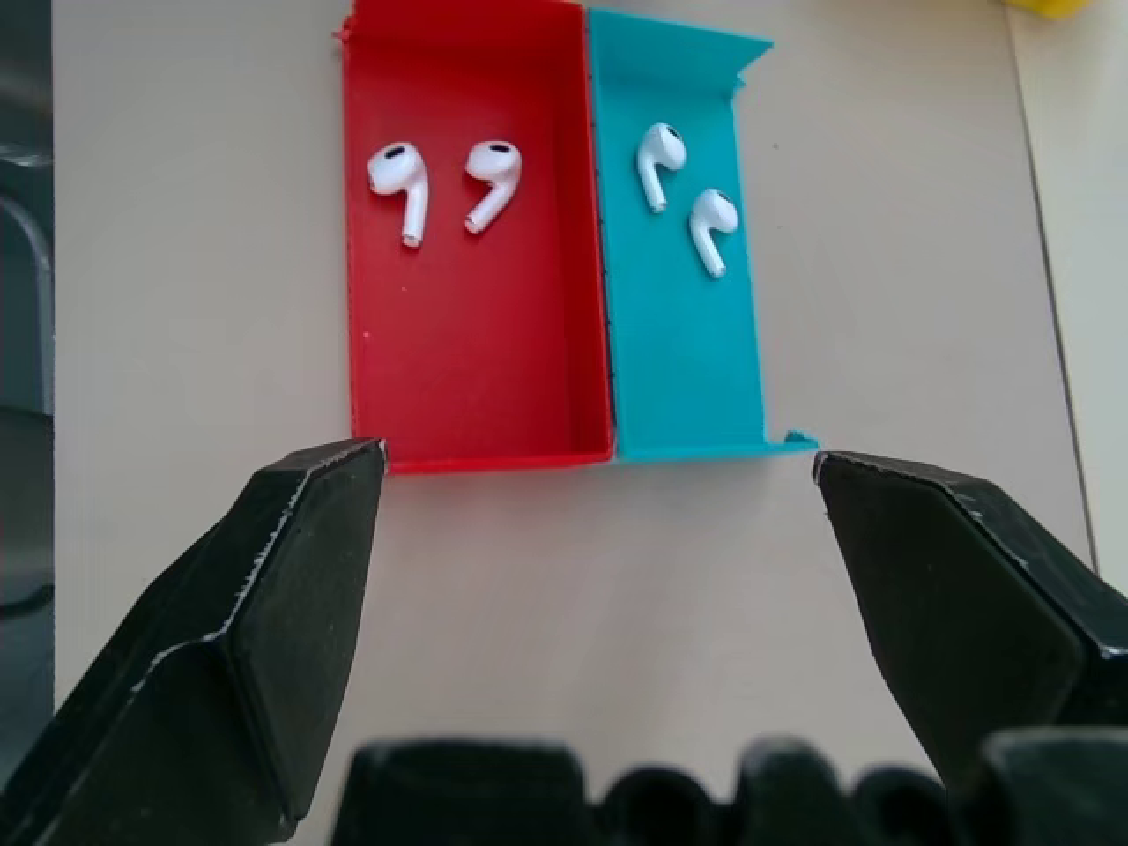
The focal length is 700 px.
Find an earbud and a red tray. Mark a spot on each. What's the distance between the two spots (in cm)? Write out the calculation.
Earbud: pixel (397, 168), depth ~ 21.4 cm
Red tray: pixel (476, 333), depth ~ 22.8 cm
Difference in the image plane ~ 5.5 cm
Depth difference = 22.8 - 21.4 = 1.4 cm
Straight-line distance = sqrt(difference in the image plane**2 + depth difference**2) = sqrt(5.5**2 + 1.4**2) = 5.7 cm
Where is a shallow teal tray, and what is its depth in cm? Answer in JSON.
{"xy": [682, 325], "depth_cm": 25.1}
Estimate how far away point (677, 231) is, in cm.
25.6
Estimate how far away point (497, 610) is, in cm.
21.8
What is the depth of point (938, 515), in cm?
7.3
